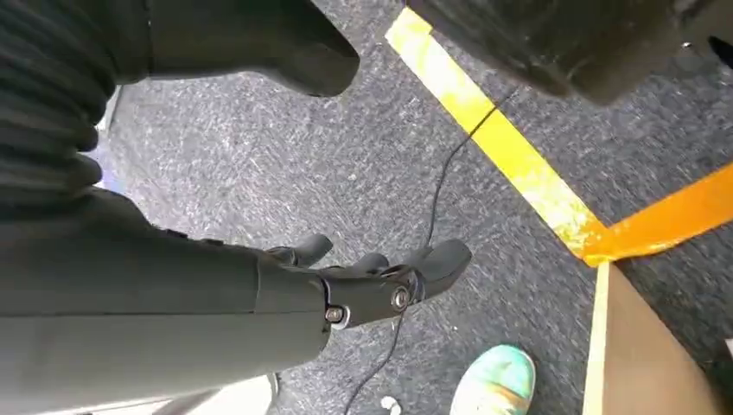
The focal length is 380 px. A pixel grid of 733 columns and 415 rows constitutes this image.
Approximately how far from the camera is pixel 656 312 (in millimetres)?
593

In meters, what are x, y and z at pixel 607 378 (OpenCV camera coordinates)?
(0.228, 0.160, 0.352)

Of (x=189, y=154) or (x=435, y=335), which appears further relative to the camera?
(x=189, y=154)

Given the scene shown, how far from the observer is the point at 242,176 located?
41.39 inches

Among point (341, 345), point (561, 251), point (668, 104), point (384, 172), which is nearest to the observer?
point (668, 104)

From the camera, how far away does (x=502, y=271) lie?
71.7 centimetres

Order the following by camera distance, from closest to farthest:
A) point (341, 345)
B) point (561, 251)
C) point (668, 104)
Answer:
point (668, 104), point (561, 251), point (341, 345)

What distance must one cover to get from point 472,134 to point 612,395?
46.1cm

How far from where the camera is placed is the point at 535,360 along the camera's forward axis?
0.727 metres

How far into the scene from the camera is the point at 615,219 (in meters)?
0.591

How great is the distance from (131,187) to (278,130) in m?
0.830

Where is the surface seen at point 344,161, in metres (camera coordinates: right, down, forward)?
(-0.052, -0.112, 0.849)

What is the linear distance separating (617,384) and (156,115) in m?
1.342

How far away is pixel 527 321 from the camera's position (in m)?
0.716

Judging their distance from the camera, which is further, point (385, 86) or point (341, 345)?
point (341, 345)

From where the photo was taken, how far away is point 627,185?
57.1 cm

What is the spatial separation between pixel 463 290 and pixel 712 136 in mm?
465

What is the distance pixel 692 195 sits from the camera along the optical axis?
0.531m

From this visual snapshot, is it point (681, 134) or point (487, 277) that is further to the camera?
point (487, 277)

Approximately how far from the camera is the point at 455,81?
2.203 feet

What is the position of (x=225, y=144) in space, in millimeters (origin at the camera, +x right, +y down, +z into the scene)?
(-404, -186, 1058)

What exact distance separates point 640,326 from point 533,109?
358 millimetres

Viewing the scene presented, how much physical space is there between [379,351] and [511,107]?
25.80 inches
